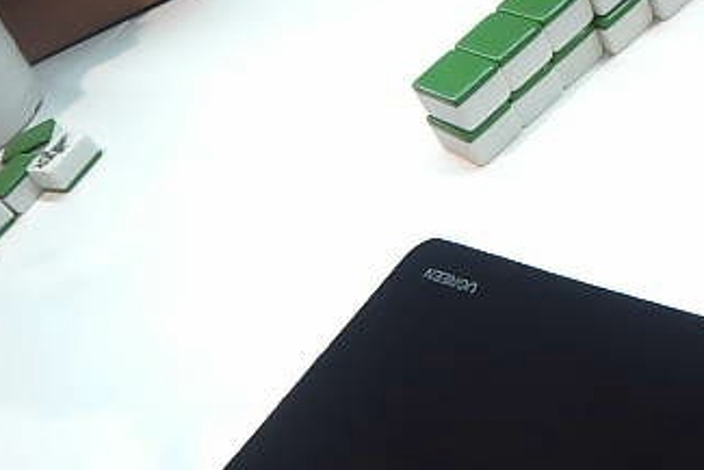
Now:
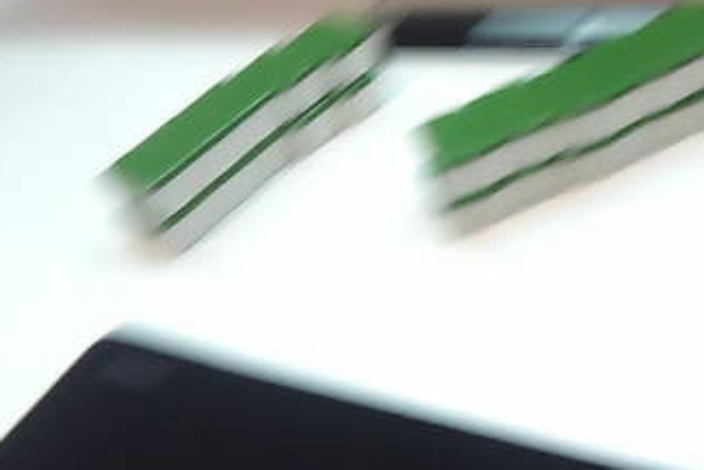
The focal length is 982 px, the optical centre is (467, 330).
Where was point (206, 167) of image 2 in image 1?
[517, 70]
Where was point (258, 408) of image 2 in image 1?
[571, 317]
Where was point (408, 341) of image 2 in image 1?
out of view
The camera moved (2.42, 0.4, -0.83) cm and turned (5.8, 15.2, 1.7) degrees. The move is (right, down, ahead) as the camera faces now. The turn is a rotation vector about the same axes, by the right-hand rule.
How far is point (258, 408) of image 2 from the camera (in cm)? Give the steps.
In image 1: (571, 317)
Lens distortion: small
Corrected for the turn = (571, 317) rotated by (-5.8, -15.2, -1.7) degrees = (310, 418)
Disparity in x = 310 - 258 = 52 px
Pixels from centre = 310 - 467 = -157 px
Depth = (focal length * move right - pixels from centre * move ahead) / disparity = (982 * 2.42 - (-157) * (-0.83)) / 52 = (2376.44 - 130.31) / 52 = 2246.13 / 52 = 43.2 cm
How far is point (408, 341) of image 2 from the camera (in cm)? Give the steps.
In image 1: out of view, so can't triangulate
Depth: about 45.2 cm
